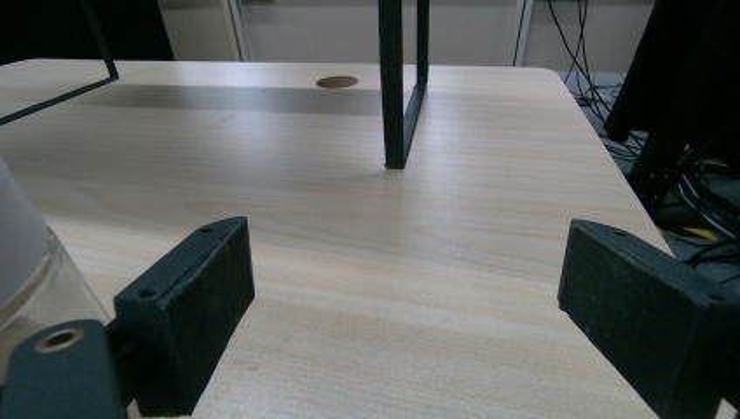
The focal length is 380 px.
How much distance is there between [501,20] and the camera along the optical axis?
1215 millimetres

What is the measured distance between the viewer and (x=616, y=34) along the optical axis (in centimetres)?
116.1

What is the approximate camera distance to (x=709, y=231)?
1.045 metres

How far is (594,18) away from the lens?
1.154 m

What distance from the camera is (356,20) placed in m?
1.344

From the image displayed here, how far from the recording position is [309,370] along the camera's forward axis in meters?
0.172

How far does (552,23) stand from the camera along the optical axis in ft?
3.899

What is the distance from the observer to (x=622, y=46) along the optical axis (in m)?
1.173

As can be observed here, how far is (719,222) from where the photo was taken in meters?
1.028
